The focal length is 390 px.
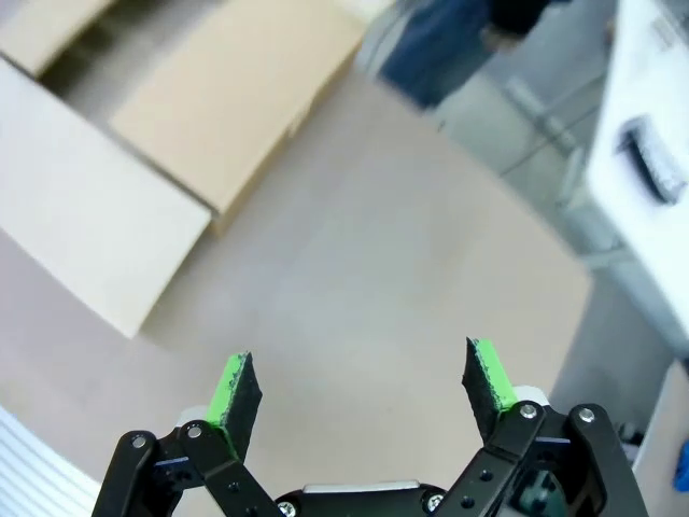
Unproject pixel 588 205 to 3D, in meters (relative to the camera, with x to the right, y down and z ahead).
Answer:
(1.127, -0.290, 1.557)

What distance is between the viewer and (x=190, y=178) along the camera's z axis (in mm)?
290

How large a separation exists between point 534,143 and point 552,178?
0.18 metres

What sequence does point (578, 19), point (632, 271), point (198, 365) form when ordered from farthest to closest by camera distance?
point (632, 271) > point (578, 19) > point (198, 365)

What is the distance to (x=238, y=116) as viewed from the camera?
0.31m

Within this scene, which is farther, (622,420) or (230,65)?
(622,420)

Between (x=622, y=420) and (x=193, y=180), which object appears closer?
(x=193, y=180)

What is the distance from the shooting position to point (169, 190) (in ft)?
0.95

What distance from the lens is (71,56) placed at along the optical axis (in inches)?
14.21

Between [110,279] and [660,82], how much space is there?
51.52 inches

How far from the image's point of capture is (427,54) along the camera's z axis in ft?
2.23

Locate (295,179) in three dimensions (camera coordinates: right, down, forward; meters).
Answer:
(-0.056, -0.100, 0.432)

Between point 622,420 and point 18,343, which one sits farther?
point 622,420

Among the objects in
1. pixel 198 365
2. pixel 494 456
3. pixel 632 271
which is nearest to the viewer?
pixel 494 456

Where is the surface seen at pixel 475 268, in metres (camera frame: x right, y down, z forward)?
(0.168, 0.001, 0.487)

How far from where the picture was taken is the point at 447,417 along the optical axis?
0.45 metres

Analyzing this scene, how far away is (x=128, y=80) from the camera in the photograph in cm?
38.2

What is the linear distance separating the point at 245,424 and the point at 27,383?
0.39 metres

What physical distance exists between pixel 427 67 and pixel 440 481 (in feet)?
2.41

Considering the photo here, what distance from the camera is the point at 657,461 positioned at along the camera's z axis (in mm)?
803

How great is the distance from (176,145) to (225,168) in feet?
0.15

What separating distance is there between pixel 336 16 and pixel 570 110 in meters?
1.60

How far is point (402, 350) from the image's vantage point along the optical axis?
0.45 m
